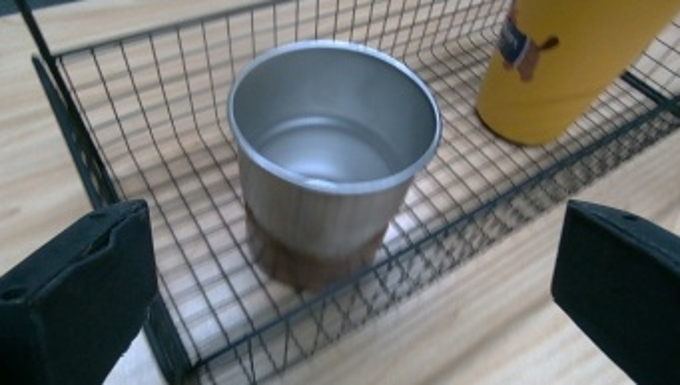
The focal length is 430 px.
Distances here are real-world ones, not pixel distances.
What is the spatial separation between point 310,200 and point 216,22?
9.16 inches

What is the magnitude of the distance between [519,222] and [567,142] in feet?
0.27

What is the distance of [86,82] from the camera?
26.7 centimetres

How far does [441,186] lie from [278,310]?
0.385 feet

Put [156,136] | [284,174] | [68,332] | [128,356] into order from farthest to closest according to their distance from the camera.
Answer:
[156,136], [128,356], [284,174], [68,332]

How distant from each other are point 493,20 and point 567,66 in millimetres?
160

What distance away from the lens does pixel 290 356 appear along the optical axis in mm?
187

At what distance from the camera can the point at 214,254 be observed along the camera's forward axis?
20.8 cm

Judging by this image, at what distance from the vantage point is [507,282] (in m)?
0.22

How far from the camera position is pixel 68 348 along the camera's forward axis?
0.197ft

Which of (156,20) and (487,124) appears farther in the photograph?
(156,20)

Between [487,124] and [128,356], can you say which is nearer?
[128,356]

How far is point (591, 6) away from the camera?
20.0 cm

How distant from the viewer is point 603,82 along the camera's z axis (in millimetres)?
236

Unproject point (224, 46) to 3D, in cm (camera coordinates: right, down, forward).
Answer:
(-8.3, -10.4, 30.2)

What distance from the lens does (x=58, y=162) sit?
8.96 inches

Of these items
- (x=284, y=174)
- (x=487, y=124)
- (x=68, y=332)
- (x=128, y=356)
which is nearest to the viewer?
(x=68, y=332)

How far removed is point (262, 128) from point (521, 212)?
0.15 meters

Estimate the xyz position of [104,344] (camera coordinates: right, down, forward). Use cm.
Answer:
(-3.9, 2.5, 6.9)

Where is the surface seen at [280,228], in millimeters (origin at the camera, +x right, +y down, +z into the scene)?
(-23, 14, 165)

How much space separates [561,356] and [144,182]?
22.3 centimetres

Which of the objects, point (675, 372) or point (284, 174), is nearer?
point (675, 372)

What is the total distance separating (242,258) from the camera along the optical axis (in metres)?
0.21
